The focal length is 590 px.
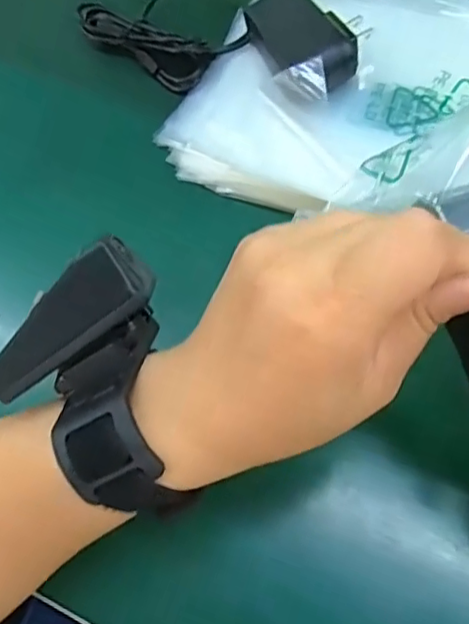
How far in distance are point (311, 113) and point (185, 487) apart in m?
0.229

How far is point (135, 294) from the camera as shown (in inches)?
8.37

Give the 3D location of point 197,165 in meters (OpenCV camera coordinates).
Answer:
(-0.022, -0.087, 0.353)

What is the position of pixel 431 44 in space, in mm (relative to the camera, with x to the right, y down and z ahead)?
(120, -163, 361)

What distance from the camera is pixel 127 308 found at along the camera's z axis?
8.42 inches

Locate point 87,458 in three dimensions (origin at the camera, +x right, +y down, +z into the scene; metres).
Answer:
(-0.051, 0.051, 0.206)

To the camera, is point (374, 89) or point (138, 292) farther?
point (374, 89)

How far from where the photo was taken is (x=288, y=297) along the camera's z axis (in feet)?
0.549

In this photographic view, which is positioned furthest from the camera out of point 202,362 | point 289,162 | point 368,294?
point 289,162

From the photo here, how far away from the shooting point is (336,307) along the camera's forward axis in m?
0.157

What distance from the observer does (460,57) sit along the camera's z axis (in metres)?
0.357

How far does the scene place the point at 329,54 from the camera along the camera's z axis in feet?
1.082

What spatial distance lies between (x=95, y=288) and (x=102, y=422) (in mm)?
48

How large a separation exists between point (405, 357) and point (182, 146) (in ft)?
0.743

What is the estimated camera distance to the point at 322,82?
0.315m

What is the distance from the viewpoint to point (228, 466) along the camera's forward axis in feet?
0.690

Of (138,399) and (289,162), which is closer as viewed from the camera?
(138,399)

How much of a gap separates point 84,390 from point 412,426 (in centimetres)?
22.9

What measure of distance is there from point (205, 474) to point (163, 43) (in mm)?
290

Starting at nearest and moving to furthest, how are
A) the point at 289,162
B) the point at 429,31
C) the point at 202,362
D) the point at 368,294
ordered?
the point at 368,294, the point at 202,362, the point at 289,162, the point at 429,31

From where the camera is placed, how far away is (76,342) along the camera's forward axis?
216mm

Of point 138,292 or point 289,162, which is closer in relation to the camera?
point 138,292

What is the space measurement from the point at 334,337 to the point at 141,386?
0.273 feet
